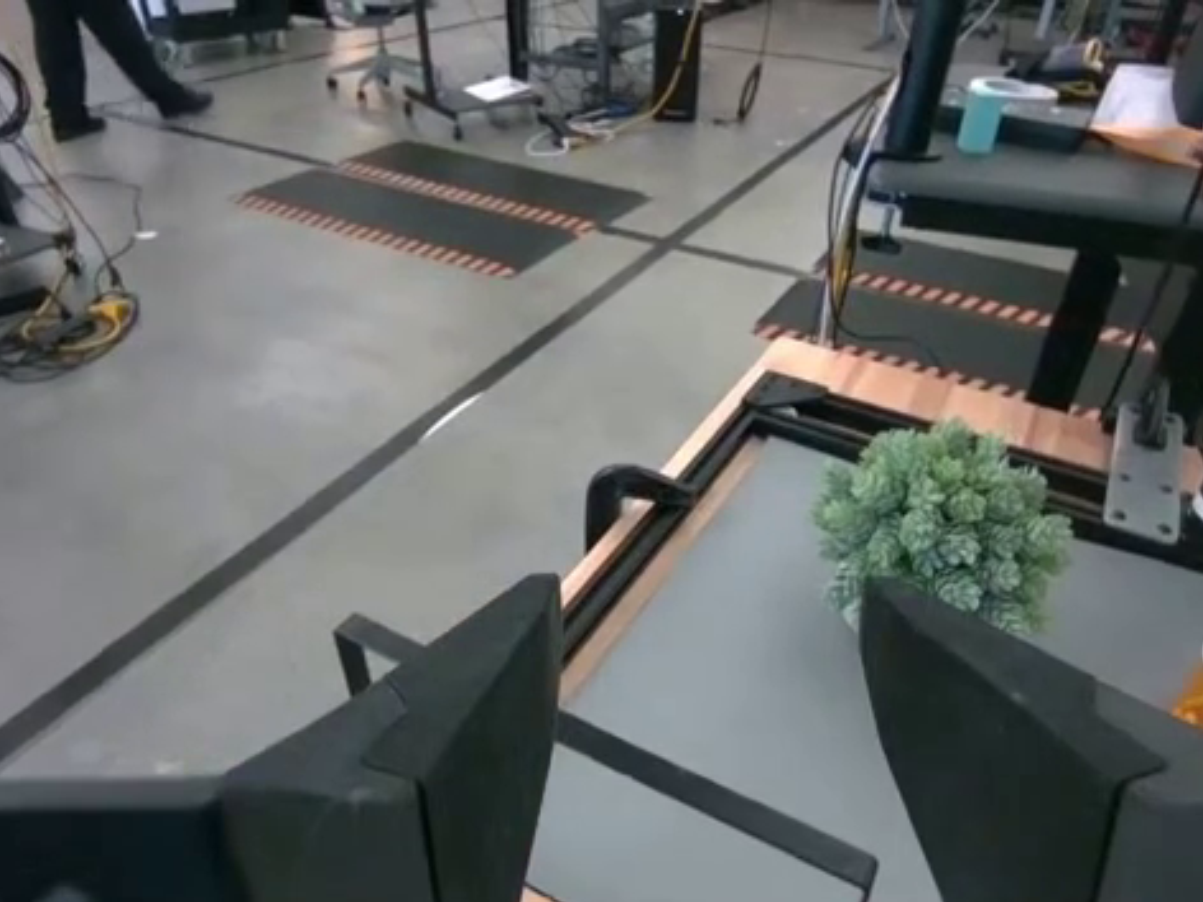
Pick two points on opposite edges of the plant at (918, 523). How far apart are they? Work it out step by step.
True span: about 13.7 cm
Edge pixels: (814, 517), (1068, 532)
Span in pixels = sqrt((1068 - 814)^2 + (532 - 517)^2) = 254 px
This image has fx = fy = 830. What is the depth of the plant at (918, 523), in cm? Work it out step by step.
Distance from the camera = focal length * true span / span in pixels = 830 * 13.7 / 254 = 44.8 cm
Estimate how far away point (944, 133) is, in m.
0.932
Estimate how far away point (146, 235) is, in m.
3.041
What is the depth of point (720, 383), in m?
2.301
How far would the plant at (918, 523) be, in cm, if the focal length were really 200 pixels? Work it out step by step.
Distance from the camera = focal length * true span / span in pixels = 200 * 13.7 / 254 = 10.8 cm
